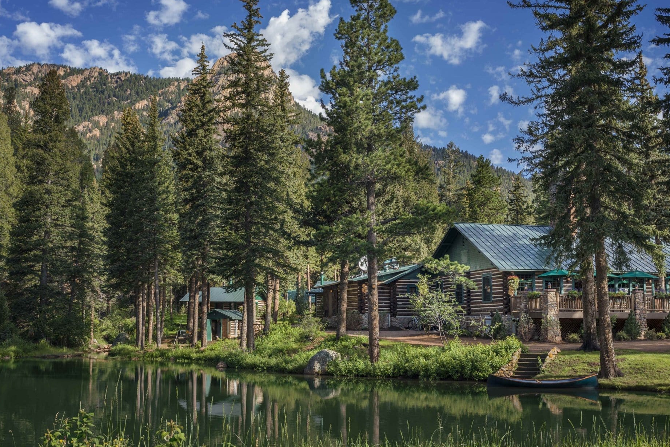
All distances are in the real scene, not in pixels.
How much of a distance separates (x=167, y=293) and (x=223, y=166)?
29.5 metres

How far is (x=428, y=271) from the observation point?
41.6 meters

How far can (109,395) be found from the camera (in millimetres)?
21359

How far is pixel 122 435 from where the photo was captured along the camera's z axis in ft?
31.2

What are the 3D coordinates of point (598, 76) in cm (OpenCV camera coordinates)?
(998, -555, 2125)

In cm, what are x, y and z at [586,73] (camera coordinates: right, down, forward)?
(953, -565, 2123)

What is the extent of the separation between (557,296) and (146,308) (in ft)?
125

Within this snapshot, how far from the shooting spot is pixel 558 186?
22.6m

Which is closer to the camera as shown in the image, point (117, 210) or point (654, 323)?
point (654, 323)

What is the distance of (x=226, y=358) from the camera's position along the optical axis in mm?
35386

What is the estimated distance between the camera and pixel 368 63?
30.2 metres

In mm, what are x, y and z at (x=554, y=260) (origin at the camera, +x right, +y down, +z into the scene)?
(13958, 2345, 35156)

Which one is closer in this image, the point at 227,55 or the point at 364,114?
the point at 364,114

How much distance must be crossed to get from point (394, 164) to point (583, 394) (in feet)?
44.7

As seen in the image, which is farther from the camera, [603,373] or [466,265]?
[466,265]

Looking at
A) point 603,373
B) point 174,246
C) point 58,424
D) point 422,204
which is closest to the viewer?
point 58,424

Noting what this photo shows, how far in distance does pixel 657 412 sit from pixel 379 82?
2061 centimetres

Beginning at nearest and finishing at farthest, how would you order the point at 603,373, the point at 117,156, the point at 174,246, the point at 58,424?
1. the point at 58,424
2. the point at 603,373
3. the point at 174,246
4. the point at 117,156

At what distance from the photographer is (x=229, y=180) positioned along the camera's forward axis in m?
38.2

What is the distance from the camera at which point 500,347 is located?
82.6 ft

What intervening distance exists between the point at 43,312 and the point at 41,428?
123 feet

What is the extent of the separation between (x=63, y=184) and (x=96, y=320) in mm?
13921

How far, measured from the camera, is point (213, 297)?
177 ft
